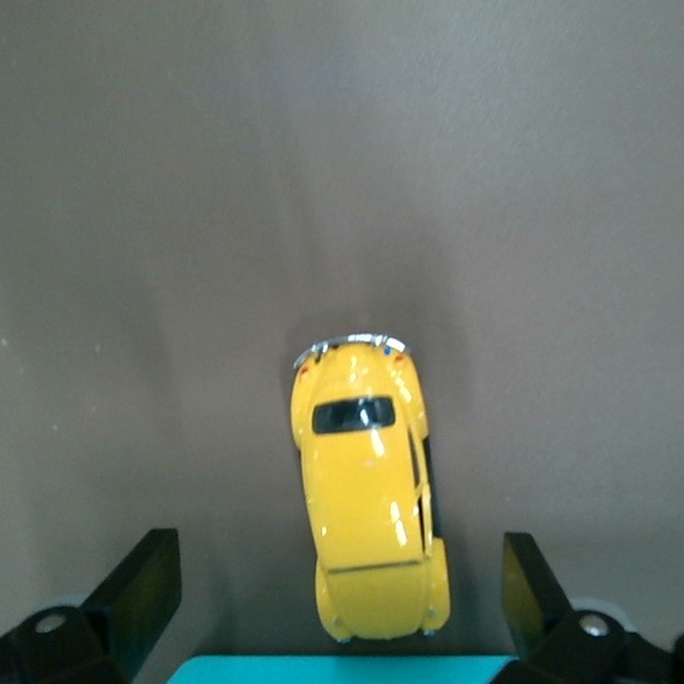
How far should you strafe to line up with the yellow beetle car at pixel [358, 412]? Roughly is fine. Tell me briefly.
Roughly 3 millimetres to the right.
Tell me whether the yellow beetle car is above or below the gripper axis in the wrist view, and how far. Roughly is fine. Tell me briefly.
The yellow beetle car is 35 millimetres up.
